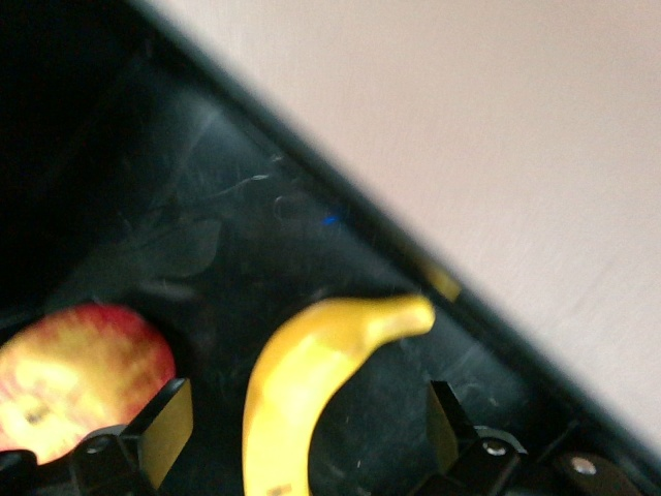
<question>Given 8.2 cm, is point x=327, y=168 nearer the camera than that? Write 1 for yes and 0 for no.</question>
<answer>0</answer>
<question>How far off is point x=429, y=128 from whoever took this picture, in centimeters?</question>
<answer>19.9 cm</answer>
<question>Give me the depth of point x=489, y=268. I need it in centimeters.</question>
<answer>20.6 cm</answer>
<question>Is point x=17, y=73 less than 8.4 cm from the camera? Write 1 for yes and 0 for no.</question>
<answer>0</answer>
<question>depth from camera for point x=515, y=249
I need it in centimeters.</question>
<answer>20.4 cm</answer>
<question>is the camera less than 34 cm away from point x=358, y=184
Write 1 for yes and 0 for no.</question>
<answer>1</answer>
